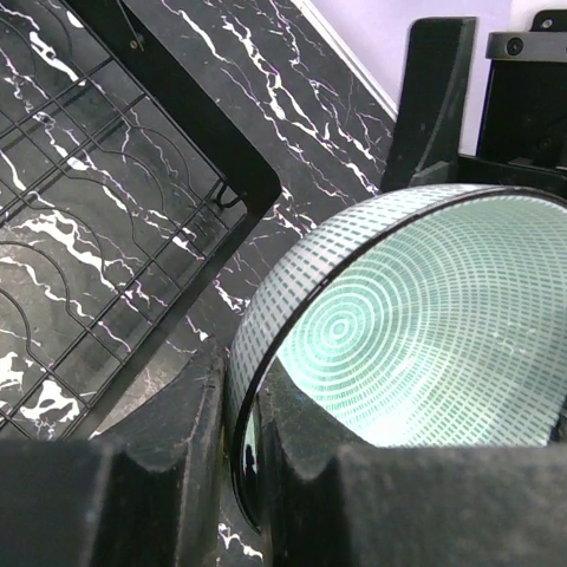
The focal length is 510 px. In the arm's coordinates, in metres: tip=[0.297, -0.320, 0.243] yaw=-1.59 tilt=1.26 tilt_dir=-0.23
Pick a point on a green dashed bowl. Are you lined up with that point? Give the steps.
Green dashed bowl: pixel (450, 319)
Spot straight below the gripper: (51, 409)
Error right in the picture ≈ 0.050 m
Error up in the picture ≈ 0.007 m
Picture right, in the arm's axes = (cos(yaw), sin(yaw)) = (cos(-1.59), sin(-1.59)) = (-0.019, -1.000)
Picture up, in the arm's axes = (-sin(yaw), cos(yaw)) = (1.000, -0.019)
Move = error right × picture right + error up × picture up = 0.050 × (-0.019, -1.000) + 0.007 × (1.000, -0.019) = (0.006, -0.050) m
Goal = tip + move = (0.297, -0.320) + (0.006, -0.050) = (0.303, -0.370) m
Length of the move = √(0.006² + (-0.050)²) = 0.050 m
Lined up (within 0.02 m)? 0.050 ≥ 0.02, so no
